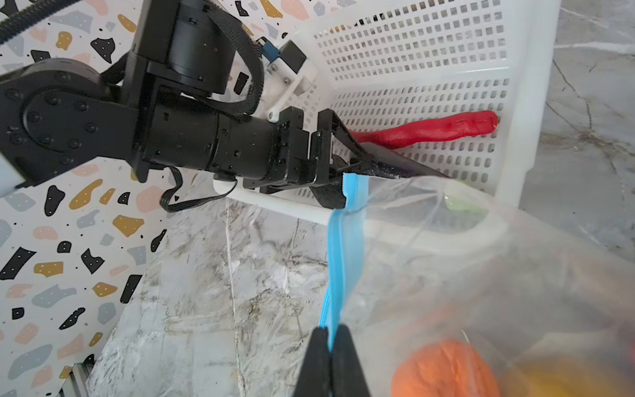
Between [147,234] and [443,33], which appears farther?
[147,234]

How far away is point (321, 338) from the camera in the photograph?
0.090m

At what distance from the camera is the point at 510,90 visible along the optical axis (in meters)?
0.311

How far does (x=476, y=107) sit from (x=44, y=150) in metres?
0.374

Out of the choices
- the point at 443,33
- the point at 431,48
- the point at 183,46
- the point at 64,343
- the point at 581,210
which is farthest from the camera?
the point at 64,343

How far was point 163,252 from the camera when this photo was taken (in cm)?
62.3

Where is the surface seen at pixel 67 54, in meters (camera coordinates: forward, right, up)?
(0.554, -0.447, 0.244)

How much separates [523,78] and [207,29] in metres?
0.227

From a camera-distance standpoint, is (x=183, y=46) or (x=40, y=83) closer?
(x=40, y=83)

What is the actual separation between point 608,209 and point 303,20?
1.932ft

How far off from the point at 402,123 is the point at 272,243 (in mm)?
233

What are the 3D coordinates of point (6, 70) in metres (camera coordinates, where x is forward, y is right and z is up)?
(0.510, -0.505, 0.197)

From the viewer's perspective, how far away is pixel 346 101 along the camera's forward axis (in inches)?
18.45

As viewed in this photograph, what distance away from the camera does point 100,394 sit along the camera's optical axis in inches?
21.65

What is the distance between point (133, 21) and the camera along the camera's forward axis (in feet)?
1.997

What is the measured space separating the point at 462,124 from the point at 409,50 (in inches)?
5.03

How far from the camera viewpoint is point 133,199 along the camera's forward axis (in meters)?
0.664

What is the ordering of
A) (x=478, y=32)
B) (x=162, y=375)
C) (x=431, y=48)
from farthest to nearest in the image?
1. (x=162, y=375)
2. (x=431, y=48)
3. (x=478, y=32)

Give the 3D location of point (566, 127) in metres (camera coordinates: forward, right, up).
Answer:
(0.272, 0.230, 0.062)

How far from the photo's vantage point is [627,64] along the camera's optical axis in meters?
0.259

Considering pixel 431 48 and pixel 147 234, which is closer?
pixel 431 48

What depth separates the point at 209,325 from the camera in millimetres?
458

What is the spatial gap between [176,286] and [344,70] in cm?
43.2
